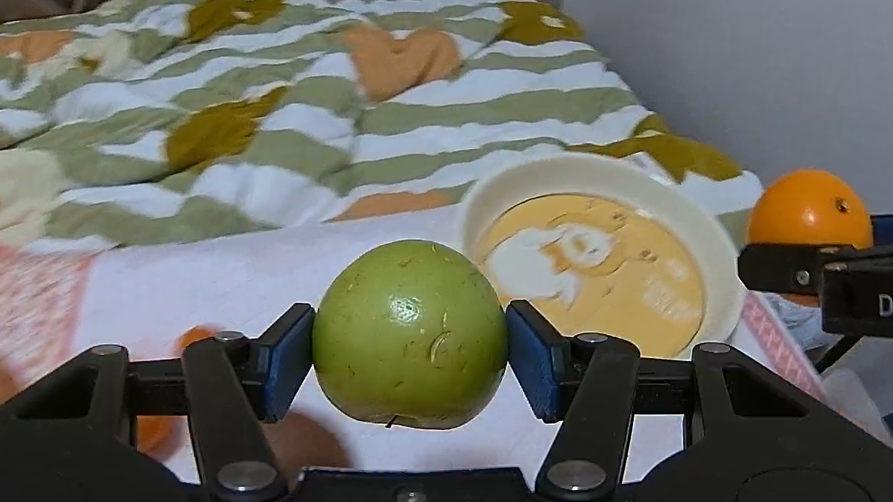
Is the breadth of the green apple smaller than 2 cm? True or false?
False
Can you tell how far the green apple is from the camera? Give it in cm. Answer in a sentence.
The green apple appears at a camera distance of 12.9 cm.
